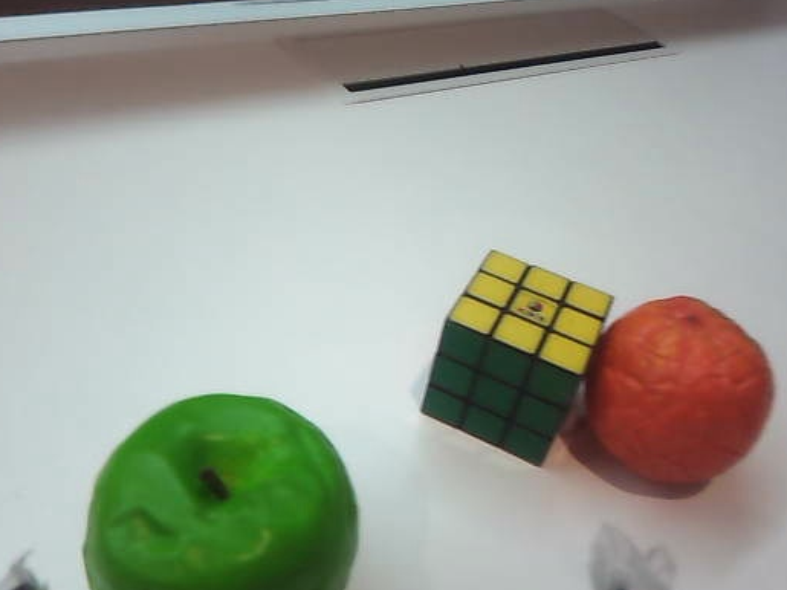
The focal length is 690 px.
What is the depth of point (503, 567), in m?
0.261
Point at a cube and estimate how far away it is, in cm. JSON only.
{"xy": [518, 355], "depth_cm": 26.5}
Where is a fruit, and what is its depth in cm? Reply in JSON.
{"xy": [680, 389], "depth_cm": 25.7}
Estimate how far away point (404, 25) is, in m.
0.640
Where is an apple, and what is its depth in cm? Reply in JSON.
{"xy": [220, 535], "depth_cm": 17.9}
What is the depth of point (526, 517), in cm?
27.8
